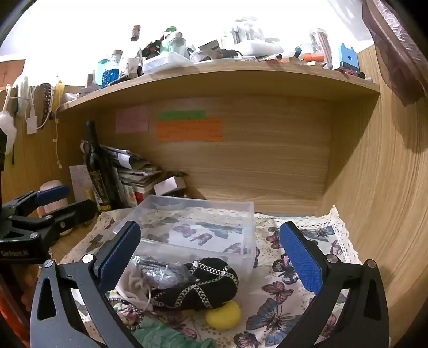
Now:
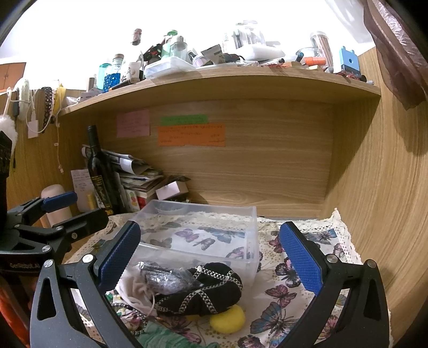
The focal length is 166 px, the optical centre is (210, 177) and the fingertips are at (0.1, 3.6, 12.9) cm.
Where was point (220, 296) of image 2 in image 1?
[215, 292]
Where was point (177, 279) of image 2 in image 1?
[173, 274]
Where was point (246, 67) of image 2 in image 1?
[243, 62]
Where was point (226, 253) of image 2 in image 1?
[223, 248]
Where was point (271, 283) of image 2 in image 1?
[268, 279]
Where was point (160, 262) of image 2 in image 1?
[156, 256]
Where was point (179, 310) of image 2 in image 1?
[175, 305]
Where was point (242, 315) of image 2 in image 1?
[238, 311]
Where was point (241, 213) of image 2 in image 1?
[238, 208]
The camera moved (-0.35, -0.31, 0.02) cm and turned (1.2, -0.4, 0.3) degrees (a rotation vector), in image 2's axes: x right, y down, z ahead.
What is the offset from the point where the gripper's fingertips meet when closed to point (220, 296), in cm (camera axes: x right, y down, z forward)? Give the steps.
Match in image 1: (215, 292)
Lens distortion: too large to triangulate
Depth by eye ≈ 16.8 cm
Right of the camera ≈ 1.3 cm
Down from the camera ≈ 14.9 cm
From the fingertips = (right, down, depth) - fingertips = (1.3, 14.9, 16.8) - (0.1, 3.6, 12.9) = (1.2, 11.3, 3.9) cm
Between the fingers? no
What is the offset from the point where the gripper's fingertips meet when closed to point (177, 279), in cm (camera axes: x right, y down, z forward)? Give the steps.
Match in image 1: (173, 274)
Lens distortion: too large to triangulate
Depth by eye ≈ 18.9 cm
Right of the camera ≈ -4.4 cm
Down from the camera ≈ 13.7 cm
From the fingertips = (right, down, depth) - fingertips = (-4.4, 13.7, 18.9) - (0.1, 3.6, 12.9) = (-4.5, 10.1, 6.0) cm
Between the fingers? no
